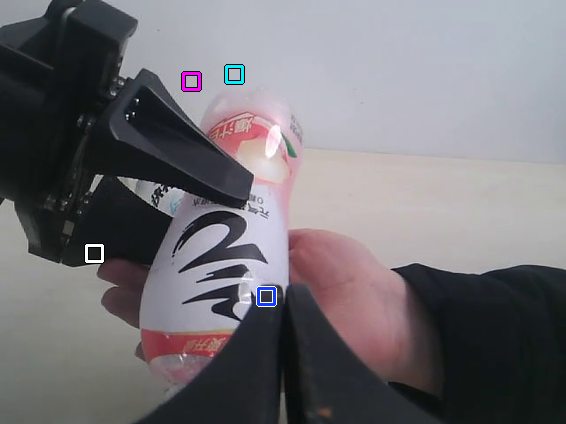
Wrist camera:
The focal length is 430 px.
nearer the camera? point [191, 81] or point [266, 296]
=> Point [266, 296] is the nearer one.
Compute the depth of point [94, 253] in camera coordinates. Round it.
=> Roughly 22 centimeters from the viewpoint.
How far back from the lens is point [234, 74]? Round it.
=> It's 62 centimeters away.
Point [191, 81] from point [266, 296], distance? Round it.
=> Just about 58 centimeters.
